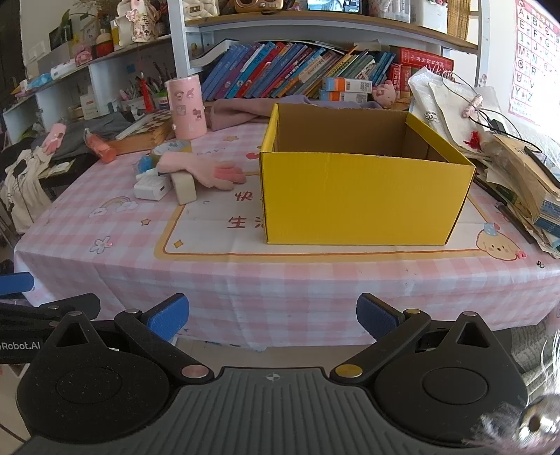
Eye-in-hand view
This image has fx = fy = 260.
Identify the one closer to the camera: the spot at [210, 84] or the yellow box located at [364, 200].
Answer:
yellow box located at [364, 200]
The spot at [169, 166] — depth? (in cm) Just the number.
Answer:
37.6
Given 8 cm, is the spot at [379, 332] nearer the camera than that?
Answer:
nope
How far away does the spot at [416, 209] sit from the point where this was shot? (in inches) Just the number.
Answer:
10.4
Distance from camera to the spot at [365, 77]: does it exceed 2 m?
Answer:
nope
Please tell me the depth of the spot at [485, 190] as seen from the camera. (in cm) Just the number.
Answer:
39.7
